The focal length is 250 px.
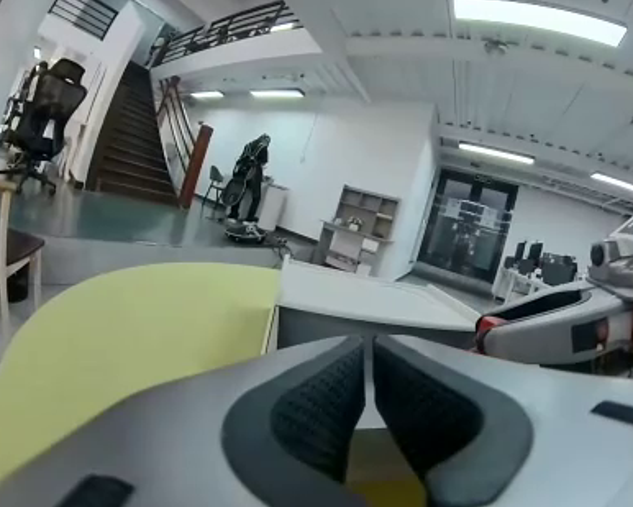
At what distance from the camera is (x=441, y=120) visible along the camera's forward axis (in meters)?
3.450

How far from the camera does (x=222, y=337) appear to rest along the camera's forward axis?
11.36 inches

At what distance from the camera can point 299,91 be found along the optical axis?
3.418 metres

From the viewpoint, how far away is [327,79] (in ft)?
11.126

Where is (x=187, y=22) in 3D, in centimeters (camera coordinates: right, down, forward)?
(-421.1, -652.1, 526.0)

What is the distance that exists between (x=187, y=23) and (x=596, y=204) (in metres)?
11.705

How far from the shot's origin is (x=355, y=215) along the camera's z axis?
3528 millimetres

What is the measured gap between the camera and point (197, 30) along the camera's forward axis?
14.109ft

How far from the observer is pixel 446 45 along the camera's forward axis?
5.532ft

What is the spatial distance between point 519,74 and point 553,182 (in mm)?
3332

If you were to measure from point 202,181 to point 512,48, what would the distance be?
584.6cm

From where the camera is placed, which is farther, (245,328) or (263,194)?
(263,194)

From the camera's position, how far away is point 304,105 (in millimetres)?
4051

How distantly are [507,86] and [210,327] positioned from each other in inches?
137.23

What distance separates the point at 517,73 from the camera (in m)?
1.656

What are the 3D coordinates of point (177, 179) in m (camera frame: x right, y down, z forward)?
(-2.565, -1.261, 4.250)

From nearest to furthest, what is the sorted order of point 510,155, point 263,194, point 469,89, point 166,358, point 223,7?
point 166,358, point 469,89, point 510,155, point 263,194, point 223,7

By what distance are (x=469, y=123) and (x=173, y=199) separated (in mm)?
4806

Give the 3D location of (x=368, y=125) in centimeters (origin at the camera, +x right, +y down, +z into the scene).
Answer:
(75.5, -198.4, 345.2)

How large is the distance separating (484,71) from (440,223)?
11.825 feet

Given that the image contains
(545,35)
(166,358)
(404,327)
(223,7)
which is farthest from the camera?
(223,7)

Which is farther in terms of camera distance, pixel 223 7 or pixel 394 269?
pixel 223 7

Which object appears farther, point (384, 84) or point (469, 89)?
point (384, 84)
